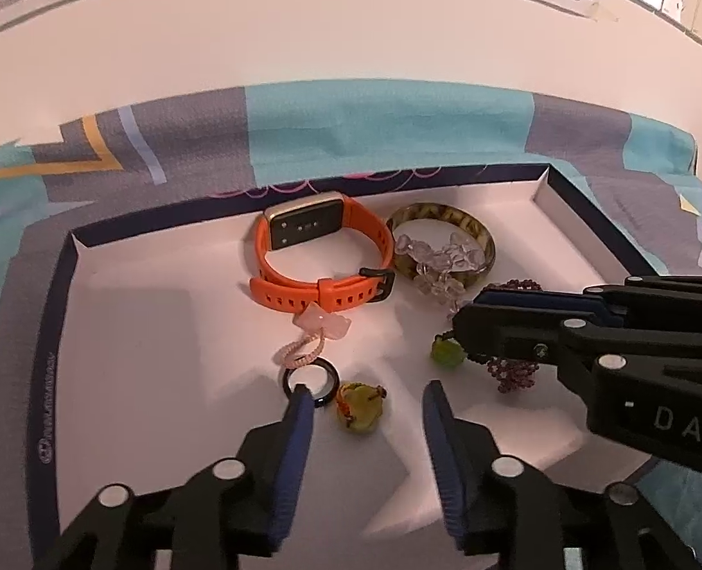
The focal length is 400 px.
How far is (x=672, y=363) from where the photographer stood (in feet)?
0.223

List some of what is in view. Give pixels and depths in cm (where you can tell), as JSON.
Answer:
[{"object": "pink bow hair tie", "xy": [322, 325]}, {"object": "yellow-green ring", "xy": [358, 404]}, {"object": "shallow white tray", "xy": [47, 368], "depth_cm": 11.9}, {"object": "black ring", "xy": [335, 380]}]

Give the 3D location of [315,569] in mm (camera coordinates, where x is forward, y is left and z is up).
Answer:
(105, 13, -93)

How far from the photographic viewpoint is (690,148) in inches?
15.74

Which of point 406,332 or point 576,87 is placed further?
point 576,87

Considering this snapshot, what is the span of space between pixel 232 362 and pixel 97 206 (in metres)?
0.158

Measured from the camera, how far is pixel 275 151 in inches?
11.00

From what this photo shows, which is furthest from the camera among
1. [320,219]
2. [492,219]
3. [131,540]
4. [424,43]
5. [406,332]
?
[424,43]

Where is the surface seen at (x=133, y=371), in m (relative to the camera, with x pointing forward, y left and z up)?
(0.146, 0.092, -0.036)

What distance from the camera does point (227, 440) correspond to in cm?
13.3

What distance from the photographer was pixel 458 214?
224 mm

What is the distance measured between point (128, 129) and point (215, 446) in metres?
0.223

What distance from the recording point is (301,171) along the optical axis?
26.9 centimetres

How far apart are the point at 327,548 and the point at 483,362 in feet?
0.323

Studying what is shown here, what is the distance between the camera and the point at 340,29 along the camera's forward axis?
24.6cm

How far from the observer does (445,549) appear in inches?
4.38

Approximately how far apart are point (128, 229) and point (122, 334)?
0.054 meters

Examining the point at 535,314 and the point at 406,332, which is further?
the point at 406,332
